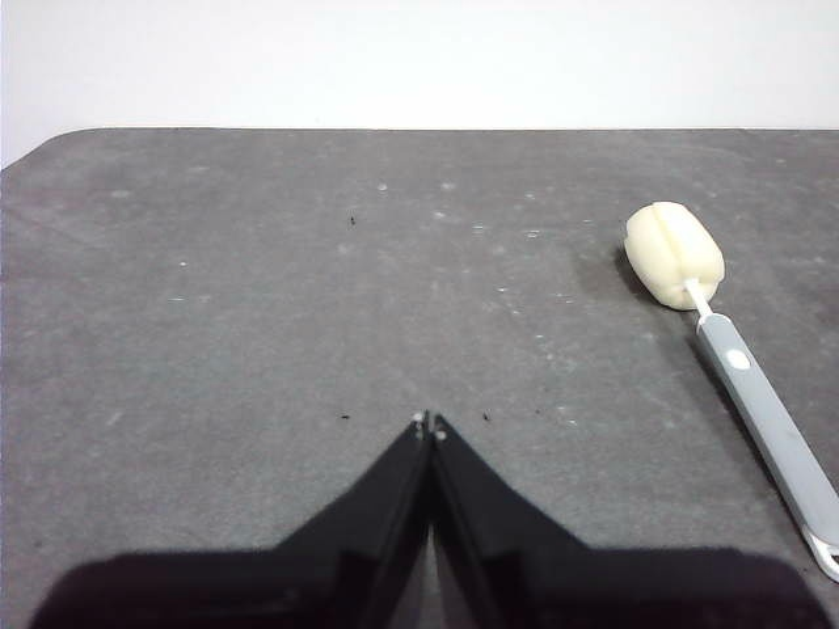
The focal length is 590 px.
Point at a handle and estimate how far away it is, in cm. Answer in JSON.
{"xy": [805, 488], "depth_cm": 26.1}
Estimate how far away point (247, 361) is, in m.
0.339
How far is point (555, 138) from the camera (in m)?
0.709
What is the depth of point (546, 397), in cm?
32.0
